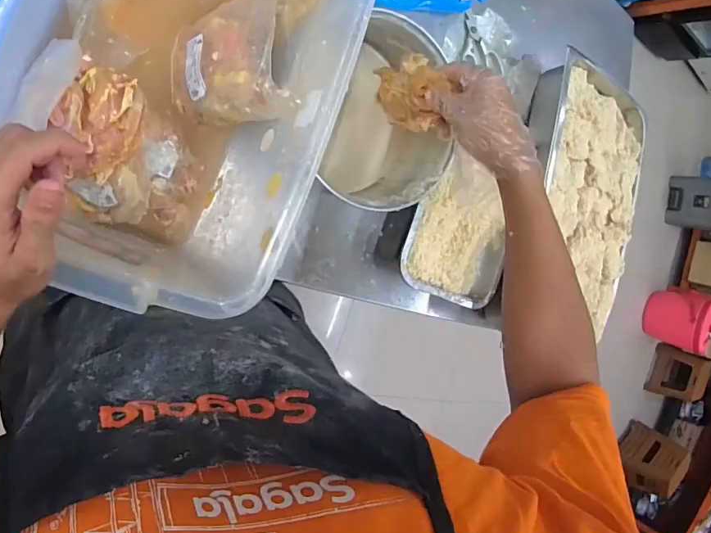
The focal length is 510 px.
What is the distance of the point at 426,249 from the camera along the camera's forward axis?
2.377ft

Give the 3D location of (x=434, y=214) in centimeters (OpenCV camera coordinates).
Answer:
(11.3, -7.3, 72.0)

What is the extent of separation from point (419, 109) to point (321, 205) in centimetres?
19.7

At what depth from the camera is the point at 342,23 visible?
0.420 m

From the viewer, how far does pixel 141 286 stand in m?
0.369

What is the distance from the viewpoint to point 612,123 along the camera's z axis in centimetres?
85.7

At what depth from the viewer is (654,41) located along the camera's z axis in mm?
2074

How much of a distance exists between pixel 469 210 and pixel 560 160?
0.616 feet

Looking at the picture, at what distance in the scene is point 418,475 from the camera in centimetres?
25.5

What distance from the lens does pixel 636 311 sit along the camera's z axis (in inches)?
101.91

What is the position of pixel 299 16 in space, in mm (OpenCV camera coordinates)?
(-49, -243, 450)

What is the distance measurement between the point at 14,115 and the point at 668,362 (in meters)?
3.440

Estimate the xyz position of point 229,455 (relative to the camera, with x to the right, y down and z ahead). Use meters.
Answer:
(-0.052, 0.084, 0.207)

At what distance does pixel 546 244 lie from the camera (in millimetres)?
461

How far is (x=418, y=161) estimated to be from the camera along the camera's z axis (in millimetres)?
661

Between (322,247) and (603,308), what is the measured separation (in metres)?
0.570
